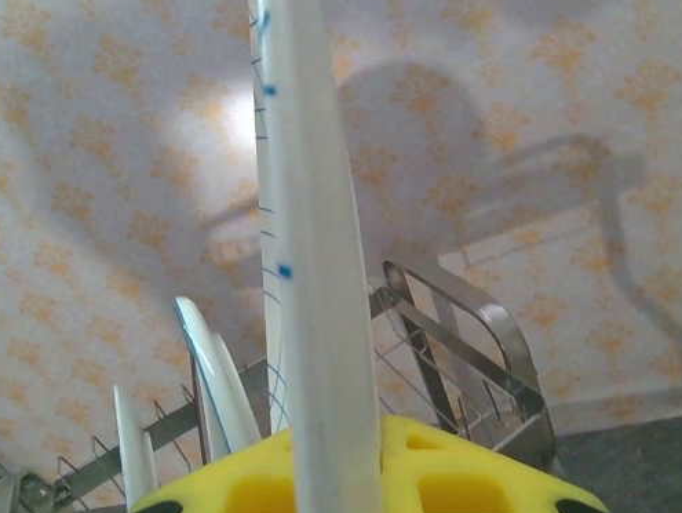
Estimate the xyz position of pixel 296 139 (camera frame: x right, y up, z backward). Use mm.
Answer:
(-5, 13, -58)

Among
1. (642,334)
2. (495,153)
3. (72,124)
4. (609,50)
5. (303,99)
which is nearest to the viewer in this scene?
(303,99)

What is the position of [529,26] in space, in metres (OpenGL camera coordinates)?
(0.177, 0.215, -0.487)

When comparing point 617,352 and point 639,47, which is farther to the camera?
point 617,352

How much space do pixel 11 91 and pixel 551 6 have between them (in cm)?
56.2

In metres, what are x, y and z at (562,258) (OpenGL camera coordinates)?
(0.257, -0.002, -0.611)

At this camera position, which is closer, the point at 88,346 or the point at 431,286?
the point at 431,286

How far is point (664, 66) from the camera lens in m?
0.49

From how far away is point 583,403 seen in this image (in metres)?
0.72

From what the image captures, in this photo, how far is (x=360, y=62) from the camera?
52.4cm

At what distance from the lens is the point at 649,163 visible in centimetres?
54.0

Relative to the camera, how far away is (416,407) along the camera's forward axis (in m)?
0.77

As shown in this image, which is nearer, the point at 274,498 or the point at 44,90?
the point at 274,498

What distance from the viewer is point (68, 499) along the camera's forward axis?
19.59 inches

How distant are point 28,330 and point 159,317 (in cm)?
20.0

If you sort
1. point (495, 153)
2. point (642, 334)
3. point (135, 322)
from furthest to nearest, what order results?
point (135, 322), point (642, 334), point (495, 153)

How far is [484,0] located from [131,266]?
51.3 cm

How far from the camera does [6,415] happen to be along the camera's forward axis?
87.5 cm

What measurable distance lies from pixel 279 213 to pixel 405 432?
45 millimetres

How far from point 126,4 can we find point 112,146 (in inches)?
6.10

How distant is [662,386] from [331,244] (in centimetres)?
78.0

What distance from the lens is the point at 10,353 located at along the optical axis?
80.0 centimetres

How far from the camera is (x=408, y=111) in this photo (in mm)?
544
